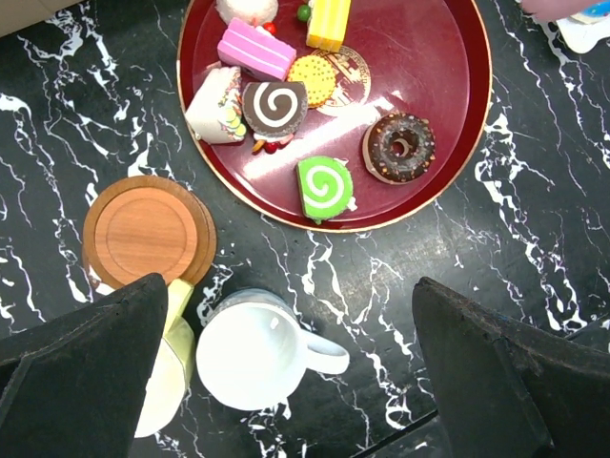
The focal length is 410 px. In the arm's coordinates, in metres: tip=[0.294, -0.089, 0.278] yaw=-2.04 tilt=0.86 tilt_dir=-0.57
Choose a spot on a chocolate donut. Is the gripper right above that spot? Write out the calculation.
Chocolate donut: pixel (396, 167)
Going straight down, the gripper lands at: (260, 244)
Gap right in the picture ≈ 0.125 m
Gap up in the picture ≈ 0.074 m
Picture right, in the arm's axes = (cos(yaw), sin(yaw)) = (cos(-2.04), sin(-2.04)) = (-0.452, -0.892)
Picture up, in the arm's axes = (-sin(yaw), cos(yaw)) = (0.892, -0.452)
Move = gap right * picture right + gap up * picture up = 0.125 * (-0.452, -0.892) + 0.074 * (0.892, -0.452) = (0.010, -0.145) m
New position = tip + move = (0.294, -0.089) + (0.010, -0.145) = (0.304, -0.234) m
Length of the move = sqrt(0.010^2 + (-0.145)^2) = 0.145 m
Lined up (within 0.02 m)? 0.145 >= 0.02, so no
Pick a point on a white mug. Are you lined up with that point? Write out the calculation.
White mug: pixel (255, 353)
Going straight down, the gripper lands at: (260, 244)
Gap right in the picture ≈ -0.007 m
Gap up in the picture ≈ -0.085 m
Picture right, in the arm's axes = (cos(yaw), sin(yaw)) = (cos(-2.04), sin(-2.04)) = (-0.452, -0.892)
Picture up, in the arm's axes = (-sin(yaw), cos(yaw)) = (0.892, -0.452)
Move = gap right * picture right + gap up * picture up = -0.007 * (-0.452, -0.892) + (-0.085) * (0.892, -0.452) = (-0.073, 0.045) m
New position = tip + move = (0.294, -0.089) + (-0.073, 0.045) = (0.221, -0.044) m
Length of the move = sqrt((-0.073)^2 + 0.045^2) = 0.086 m
Lined up (within 0.02 m)? 0.086 >= 0.02, so no
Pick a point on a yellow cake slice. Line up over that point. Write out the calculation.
Yellow cake slice: pixel (326, 19)
Going straight down, the gripper lands at: (260, 244)
Gap right in the picture ≈ 0.059 m
Gap up in the picture ≈ 0.209 m
Picture right, in the arm's axes = (cos(yaw), sin(yaw)) = (cos(-2.04), sin(-2.04)) = (-0.452, -0.892)
Picture up, in the arm's axes = (-sin(yaw), cos(yaw)) = (0.892, -0.452)
Move = gap right * picture right + gap up * picture up = 0.059 * (-0.452, -0.892) + 0.209 * (0.892, -0.452) = (0.160, -0.147) m
New position = tip + move = (0.294, -0.089) + (0.160, -0.147) = (0.454, -0.236) m
Length of the move = sqrt(0.160^2 + (-0.147)^2) = 0.217 m
Lined up to begin with (within 0.02 m)? 0.217 >= 0.02, so no
